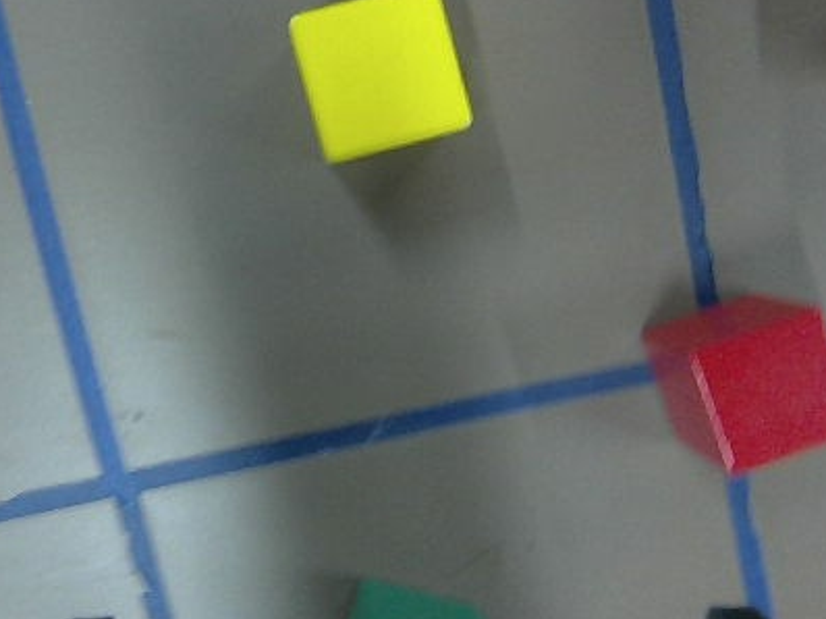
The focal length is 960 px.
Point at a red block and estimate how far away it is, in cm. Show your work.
Location: (746, 368)
Edges: (725, 303), (778, 461)
Size in pixels = √((778 - 725)² + (461 - 303)²) = 167 px
Actual size ≈ 6.2 cm
Depth = focal length × actual size / size in pixels = 960 × 6.2 / 167 = 35.6 cm
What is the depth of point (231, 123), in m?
0.36
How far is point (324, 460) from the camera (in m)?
0.38
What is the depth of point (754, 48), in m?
0.36
